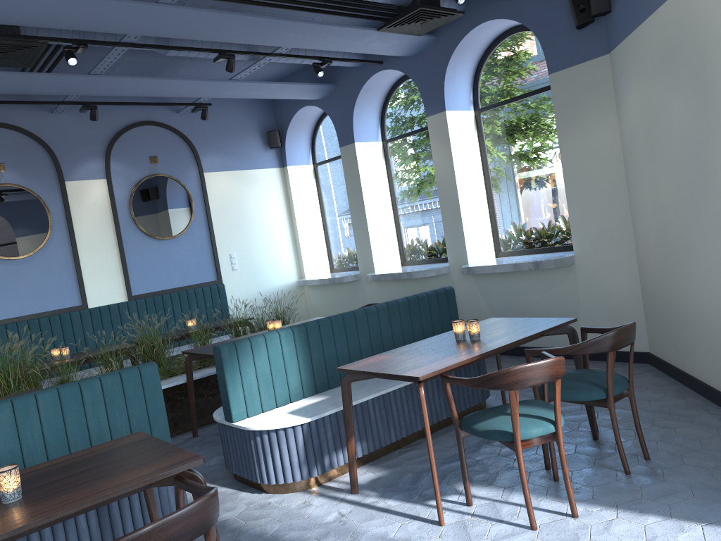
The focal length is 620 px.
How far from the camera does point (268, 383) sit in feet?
13.5

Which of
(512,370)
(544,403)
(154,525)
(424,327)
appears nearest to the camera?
(154,525)

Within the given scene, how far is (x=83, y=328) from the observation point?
24.2 ft

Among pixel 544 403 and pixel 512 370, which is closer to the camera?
pixel 512 370

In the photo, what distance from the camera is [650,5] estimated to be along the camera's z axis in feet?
14.1

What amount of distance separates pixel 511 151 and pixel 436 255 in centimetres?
170

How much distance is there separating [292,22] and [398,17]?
1.02 meters

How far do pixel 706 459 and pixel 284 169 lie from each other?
7.10 metres

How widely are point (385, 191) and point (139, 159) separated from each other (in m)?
3.19

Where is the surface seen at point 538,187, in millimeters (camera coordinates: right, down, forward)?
(1883, -873, 6587)

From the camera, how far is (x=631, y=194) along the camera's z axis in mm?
5256

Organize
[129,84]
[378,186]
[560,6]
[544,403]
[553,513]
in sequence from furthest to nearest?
[378,186]
[129,84]
[560,6]
[544,403]
[553,513]

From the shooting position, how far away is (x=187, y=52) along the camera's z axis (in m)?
6.18

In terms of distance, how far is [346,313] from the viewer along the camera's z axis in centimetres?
458

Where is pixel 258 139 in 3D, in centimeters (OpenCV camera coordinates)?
(-148, -191, 909)

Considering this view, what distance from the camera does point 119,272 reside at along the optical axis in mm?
7732

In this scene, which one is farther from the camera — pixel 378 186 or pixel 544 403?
pixel 378 186

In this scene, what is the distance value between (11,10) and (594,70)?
4.56m

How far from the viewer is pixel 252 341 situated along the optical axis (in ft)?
13.3

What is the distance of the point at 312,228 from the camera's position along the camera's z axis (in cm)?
947

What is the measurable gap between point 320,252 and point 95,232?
3.26 meters

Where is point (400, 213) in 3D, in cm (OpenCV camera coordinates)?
(53, -75, 827)

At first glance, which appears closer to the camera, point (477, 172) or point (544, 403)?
point (544, 403)
